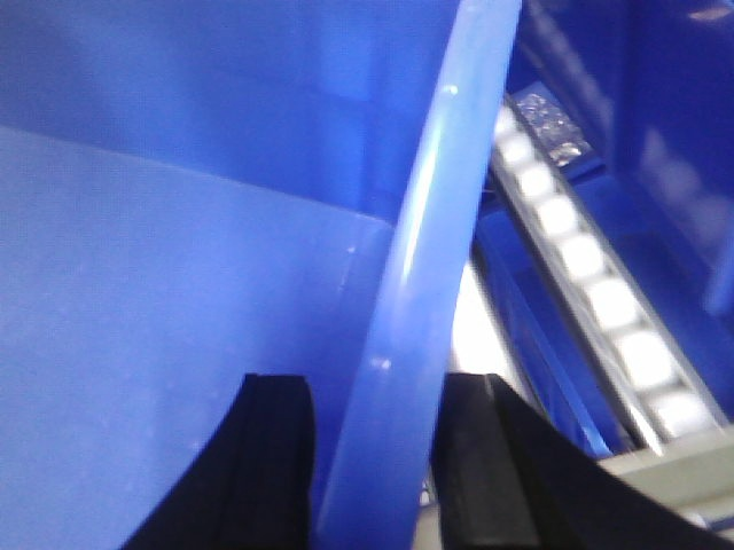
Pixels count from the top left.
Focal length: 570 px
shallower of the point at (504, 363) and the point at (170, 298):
The point at (170, 298)
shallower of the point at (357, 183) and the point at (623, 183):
The point at (357, 183)
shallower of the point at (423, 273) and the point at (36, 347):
The point at (423, 273)
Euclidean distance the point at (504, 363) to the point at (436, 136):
0.247 m
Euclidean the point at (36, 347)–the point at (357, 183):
0.171 m
